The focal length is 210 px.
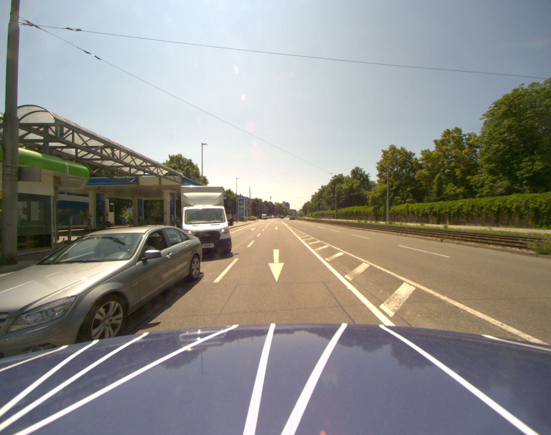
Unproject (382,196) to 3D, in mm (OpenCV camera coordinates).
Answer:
(20310, -4050, 40645)

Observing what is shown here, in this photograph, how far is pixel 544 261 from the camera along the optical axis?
7193 millimetres

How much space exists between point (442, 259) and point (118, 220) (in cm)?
5134

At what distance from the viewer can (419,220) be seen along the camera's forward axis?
3153cm

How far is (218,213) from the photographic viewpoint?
11.1 meters

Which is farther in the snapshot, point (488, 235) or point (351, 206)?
point (351, 206)

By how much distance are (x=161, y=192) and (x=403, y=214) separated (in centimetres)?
3639

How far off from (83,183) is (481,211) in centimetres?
3268

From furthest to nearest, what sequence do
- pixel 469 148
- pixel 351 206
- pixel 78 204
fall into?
pixel 351 206 → pixel 469 148 → pixel 78 204

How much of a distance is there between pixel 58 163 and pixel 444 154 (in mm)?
45983

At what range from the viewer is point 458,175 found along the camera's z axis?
33.3m

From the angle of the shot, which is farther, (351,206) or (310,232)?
(351,206)

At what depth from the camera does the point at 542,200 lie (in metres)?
17.1

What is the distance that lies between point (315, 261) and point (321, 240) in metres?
6.25

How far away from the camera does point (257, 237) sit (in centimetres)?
1717

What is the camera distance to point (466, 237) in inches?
538

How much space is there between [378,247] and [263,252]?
5.78 m

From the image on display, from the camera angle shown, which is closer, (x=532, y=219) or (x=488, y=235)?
(x=488, y=235)

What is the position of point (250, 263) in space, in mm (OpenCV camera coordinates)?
(-918, 1671, 7694)

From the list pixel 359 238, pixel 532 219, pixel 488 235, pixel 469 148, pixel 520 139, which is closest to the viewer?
pixel 359 238

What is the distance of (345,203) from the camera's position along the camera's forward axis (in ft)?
223

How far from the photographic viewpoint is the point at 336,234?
17.6 m

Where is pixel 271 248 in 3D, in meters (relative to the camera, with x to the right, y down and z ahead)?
(-0.24, 1.61, 11.05)
